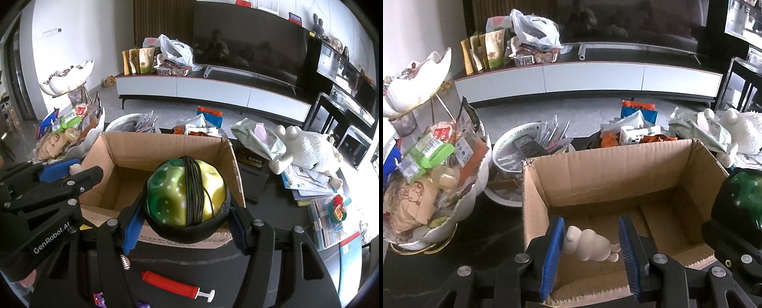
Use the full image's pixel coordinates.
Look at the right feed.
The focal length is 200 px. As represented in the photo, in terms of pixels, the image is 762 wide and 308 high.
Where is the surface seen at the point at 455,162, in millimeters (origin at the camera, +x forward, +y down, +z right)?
(277, 10, -188)

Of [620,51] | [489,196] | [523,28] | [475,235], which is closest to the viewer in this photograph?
[475,235]

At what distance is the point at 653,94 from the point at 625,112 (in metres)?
1.041

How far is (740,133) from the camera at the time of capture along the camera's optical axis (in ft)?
1.118

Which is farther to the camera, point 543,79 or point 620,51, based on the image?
point 620,51

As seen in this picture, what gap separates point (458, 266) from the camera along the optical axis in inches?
10.24

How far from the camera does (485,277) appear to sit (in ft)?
0.212

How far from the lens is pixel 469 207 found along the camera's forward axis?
0.785ft

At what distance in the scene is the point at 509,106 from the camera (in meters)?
1.536

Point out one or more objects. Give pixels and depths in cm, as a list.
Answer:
- seemingly empty cardboard box (622, 178): 23.9 cm

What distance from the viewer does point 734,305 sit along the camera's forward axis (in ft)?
0.119

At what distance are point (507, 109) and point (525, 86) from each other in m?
0.360

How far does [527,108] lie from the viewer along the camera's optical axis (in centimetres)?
147.2

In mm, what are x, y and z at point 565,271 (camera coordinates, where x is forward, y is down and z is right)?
(247, 167, -14)

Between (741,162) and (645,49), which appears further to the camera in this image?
(645,49)

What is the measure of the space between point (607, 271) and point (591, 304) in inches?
2.22

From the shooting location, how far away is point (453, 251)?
11.07 inches

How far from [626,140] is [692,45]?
1519mm
